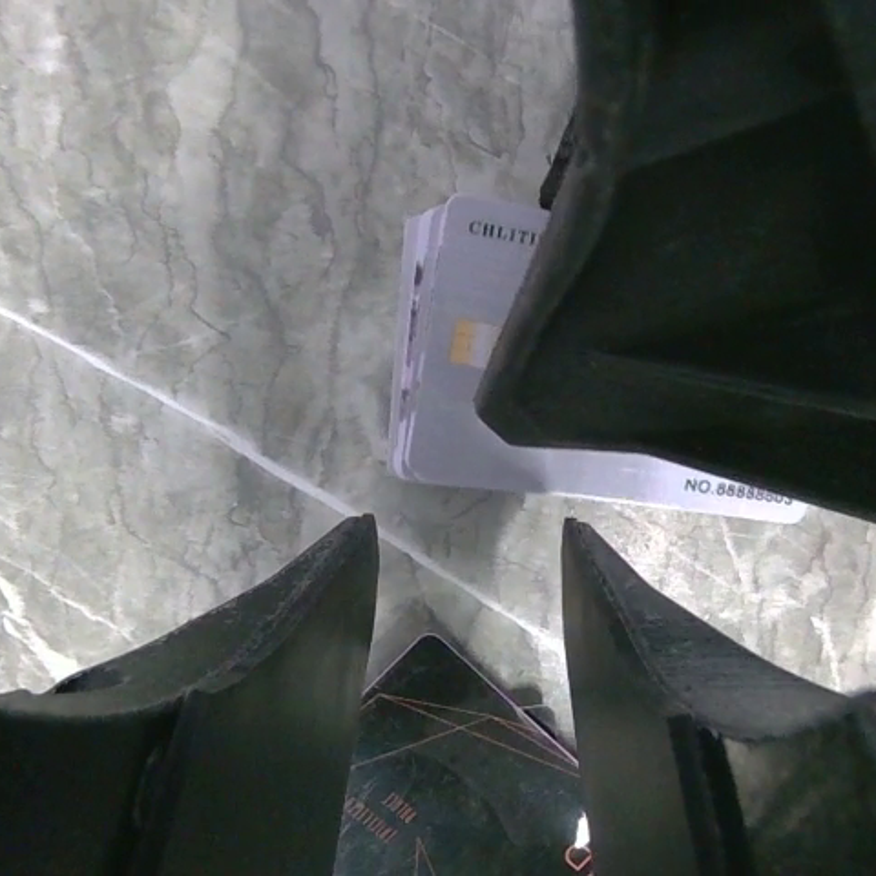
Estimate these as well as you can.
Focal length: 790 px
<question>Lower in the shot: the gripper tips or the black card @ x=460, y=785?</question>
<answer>The black card @ x=460, y=785 is lower in the shot.</answer>
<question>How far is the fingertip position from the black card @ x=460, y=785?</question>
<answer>6.0 cm in a straight line.</answer>
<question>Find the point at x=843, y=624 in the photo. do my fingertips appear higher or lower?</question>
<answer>In the photo, the fingertips appear higher than the point at x=843, y=624.</answer>
